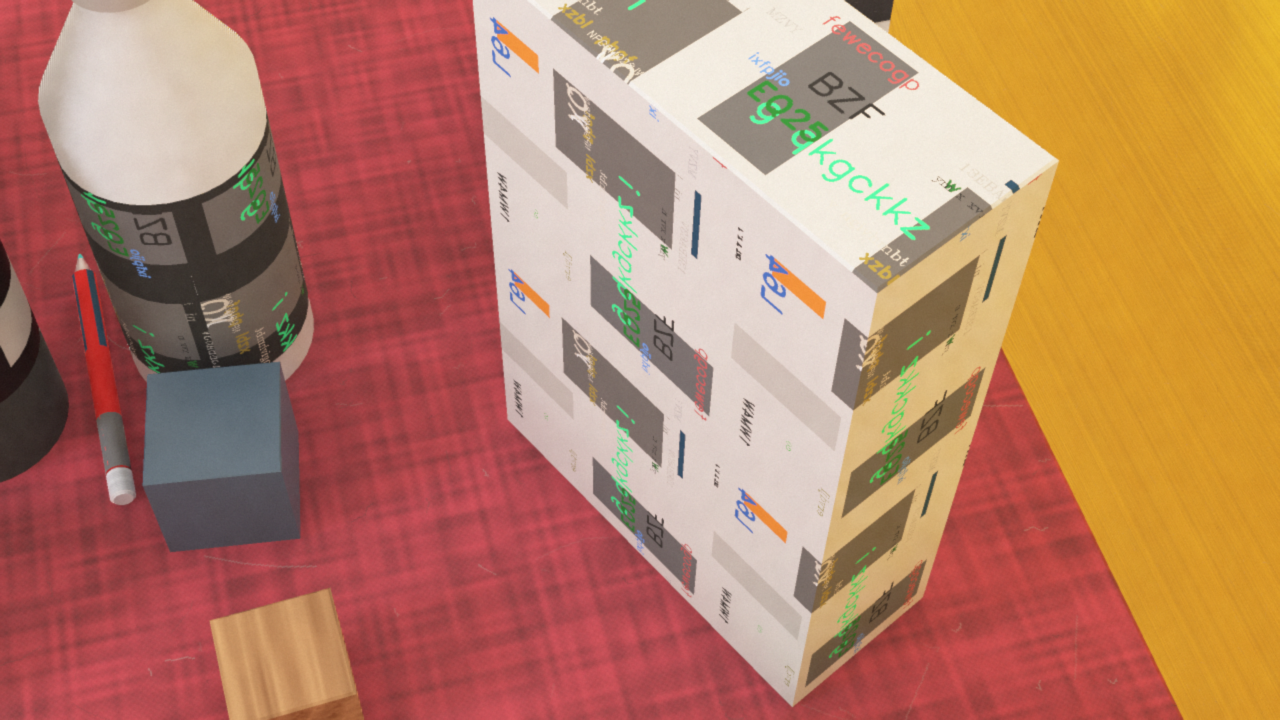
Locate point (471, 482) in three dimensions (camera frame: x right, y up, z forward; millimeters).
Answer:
(-60, -43, 614)

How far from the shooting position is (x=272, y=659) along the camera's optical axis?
53.1cm

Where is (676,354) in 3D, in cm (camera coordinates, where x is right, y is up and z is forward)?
(1.0, 0.2, 48.7)

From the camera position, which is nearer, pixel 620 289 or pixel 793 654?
pixel 620 289

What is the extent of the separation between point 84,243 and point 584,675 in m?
0.27

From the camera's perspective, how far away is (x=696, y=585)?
0.57 metres

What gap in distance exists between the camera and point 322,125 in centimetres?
71.3

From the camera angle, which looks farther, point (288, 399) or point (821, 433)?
point (288, 399)

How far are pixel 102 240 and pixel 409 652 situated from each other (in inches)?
6.61

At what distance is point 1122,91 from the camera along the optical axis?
973 millimetres

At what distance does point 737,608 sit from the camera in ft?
1.82

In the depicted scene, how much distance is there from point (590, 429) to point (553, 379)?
0.067 ft

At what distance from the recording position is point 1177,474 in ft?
3.30

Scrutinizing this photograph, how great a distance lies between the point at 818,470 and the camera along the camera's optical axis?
0.46 meters

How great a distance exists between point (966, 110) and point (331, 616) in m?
0.25

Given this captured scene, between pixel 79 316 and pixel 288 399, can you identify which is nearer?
pixel 288 399

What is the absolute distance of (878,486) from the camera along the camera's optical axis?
1.566 feet
